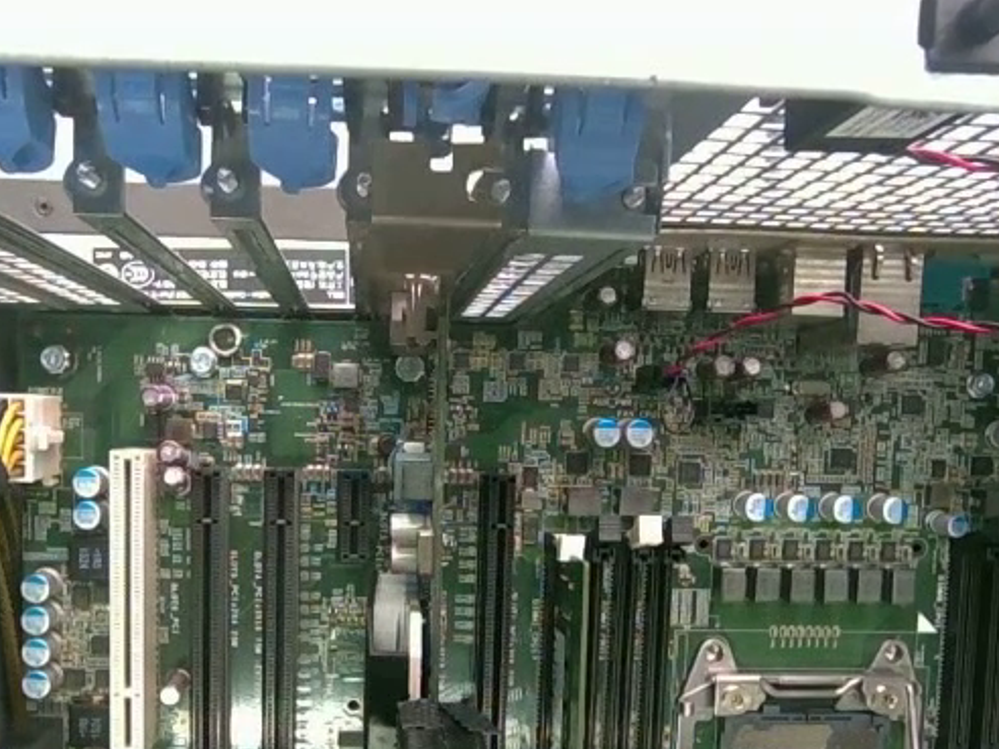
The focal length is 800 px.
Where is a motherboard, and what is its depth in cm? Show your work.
Pixel: (577, 526)
Edge pixels: (26, 551), (955, 591)
Size in pixels = √((955 − 26)² + (591 − 551)²) = 930 px
Real size ≈ 27.5 cm
Distance from the camera = focal length × real size / size in pixels = 800 × 27.5 / 930 = 23.7 cm
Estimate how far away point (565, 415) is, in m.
0.232
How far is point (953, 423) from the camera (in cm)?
23.7
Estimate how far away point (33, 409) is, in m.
0.206
